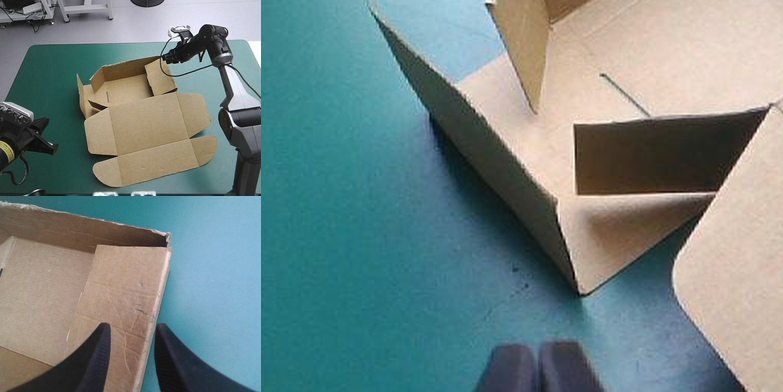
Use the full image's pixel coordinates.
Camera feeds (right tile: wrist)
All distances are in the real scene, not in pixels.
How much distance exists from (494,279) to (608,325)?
0.071m

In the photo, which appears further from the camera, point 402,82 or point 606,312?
point 402,82

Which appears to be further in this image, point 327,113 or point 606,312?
point 327,113

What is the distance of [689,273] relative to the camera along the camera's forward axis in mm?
307

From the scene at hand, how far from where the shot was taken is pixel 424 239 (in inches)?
17.78

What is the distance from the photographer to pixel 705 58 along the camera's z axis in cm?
47.9

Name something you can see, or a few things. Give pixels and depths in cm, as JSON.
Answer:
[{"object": "box", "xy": [658, 38], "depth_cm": 49.6}]

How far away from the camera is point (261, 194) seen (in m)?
0.495

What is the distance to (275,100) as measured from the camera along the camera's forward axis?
0.538m

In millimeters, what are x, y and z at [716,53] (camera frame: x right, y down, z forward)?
(123, -91, 480)

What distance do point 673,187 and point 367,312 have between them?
18.6 cm

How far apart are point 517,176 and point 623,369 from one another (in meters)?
0.113

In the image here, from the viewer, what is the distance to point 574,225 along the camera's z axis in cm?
43.5

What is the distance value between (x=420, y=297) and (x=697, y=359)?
0.156 metres

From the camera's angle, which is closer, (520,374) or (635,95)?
(520,374)

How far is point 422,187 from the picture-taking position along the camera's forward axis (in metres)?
0.472

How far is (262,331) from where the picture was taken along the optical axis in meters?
0.441

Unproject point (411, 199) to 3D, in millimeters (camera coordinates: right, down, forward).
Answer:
(-68, 2, 469)
